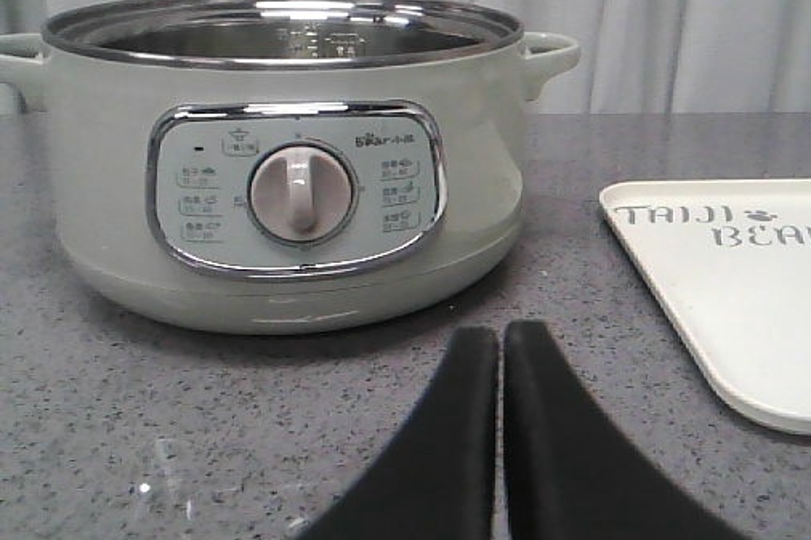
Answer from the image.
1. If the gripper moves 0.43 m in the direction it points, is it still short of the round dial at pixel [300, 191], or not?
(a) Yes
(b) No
b
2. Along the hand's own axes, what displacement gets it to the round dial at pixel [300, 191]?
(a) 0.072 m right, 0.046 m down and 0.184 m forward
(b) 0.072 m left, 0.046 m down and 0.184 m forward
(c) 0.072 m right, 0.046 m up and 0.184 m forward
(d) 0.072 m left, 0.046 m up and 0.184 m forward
b
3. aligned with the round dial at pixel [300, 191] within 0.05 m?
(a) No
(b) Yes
a
